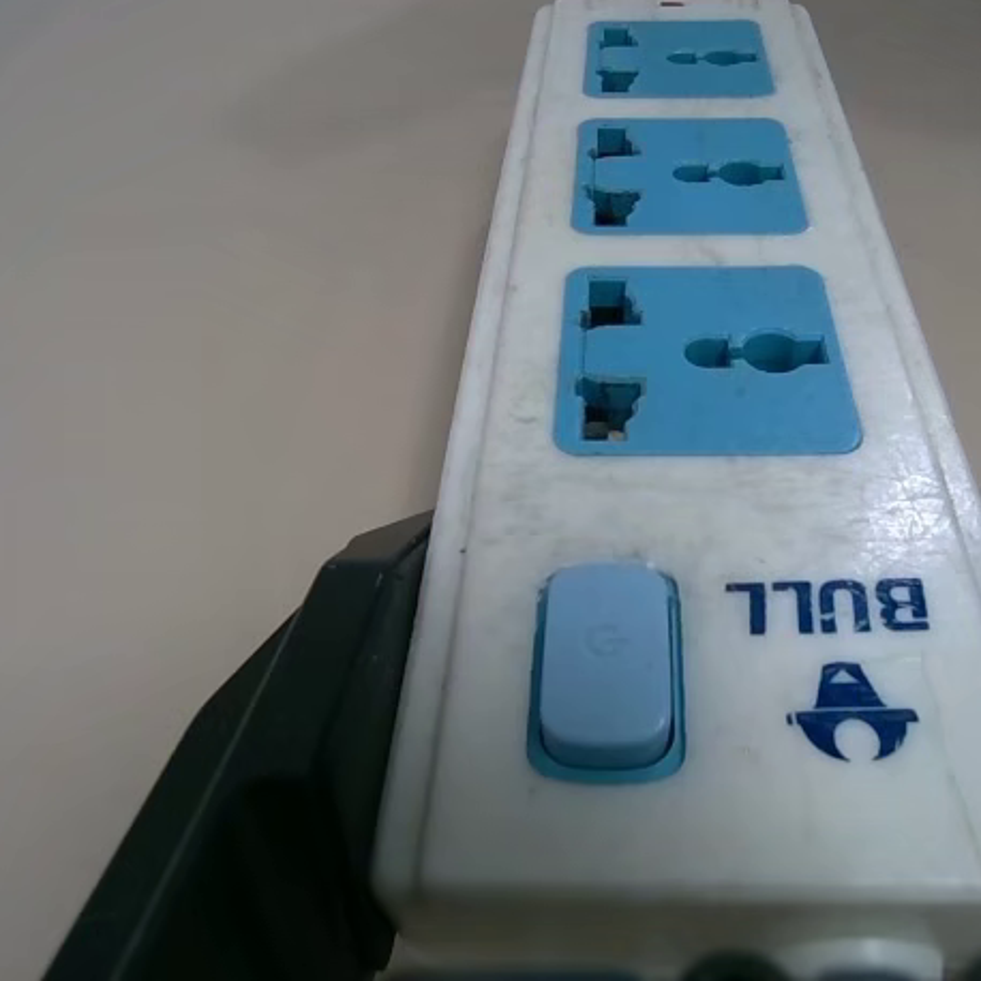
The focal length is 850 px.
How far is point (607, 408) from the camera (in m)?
0.10
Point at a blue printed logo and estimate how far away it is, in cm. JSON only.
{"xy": [853, 707], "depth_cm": 7.0}
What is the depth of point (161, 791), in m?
0.06
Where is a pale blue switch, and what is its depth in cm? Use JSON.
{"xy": [607, 673], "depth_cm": 6.9}
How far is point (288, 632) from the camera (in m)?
0.07
